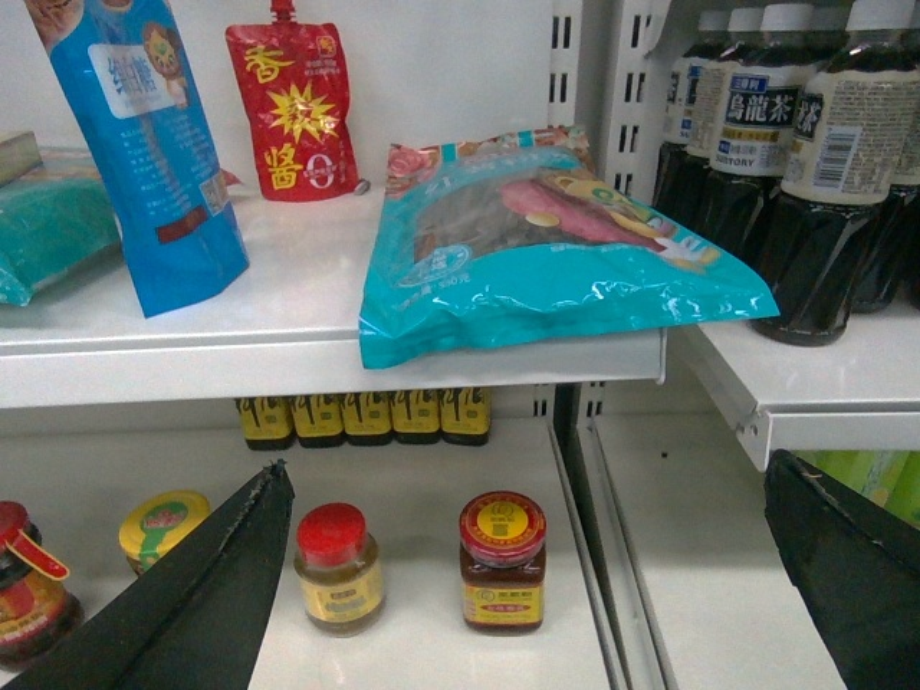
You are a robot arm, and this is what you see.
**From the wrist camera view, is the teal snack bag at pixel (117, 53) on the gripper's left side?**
yep

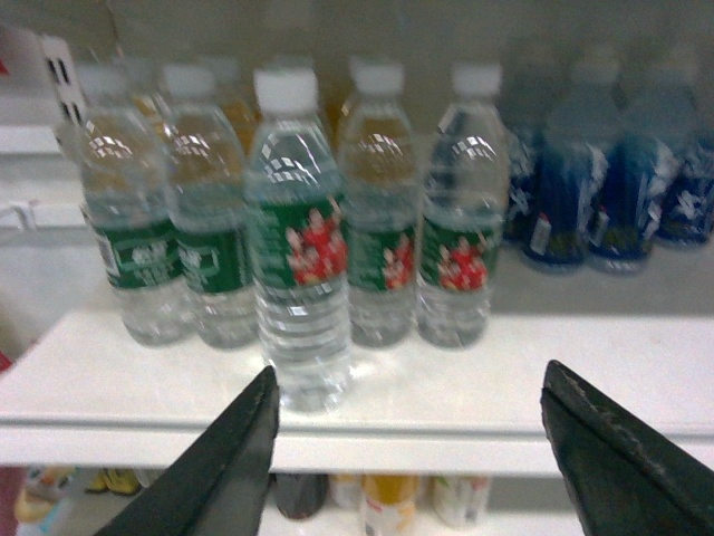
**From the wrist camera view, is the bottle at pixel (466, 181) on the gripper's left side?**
nope

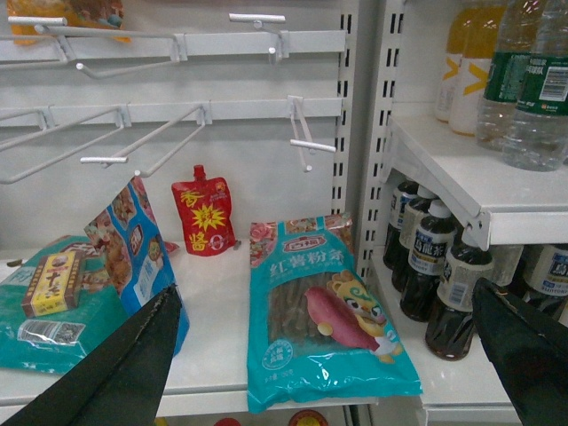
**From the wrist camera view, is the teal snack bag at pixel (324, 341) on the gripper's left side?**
nope

